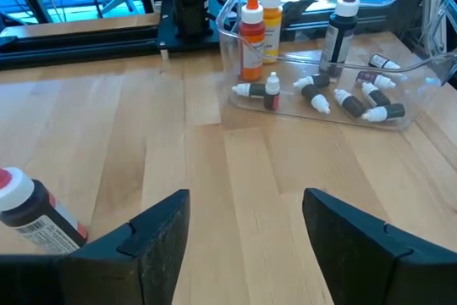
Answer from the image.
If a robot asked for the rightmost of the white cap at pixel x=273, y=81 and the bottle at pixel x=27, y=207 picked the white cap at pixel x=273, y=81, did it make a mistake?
no
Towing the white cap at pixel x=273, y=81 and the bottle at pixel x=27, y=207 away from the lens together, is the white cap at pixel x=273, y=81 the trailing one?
no
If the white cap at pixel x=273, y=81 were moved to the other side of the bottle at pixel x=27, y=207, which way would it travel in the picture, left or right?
left
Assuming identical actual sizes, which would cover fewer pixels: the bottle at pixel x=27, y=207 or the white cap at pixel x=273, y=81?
the white cap
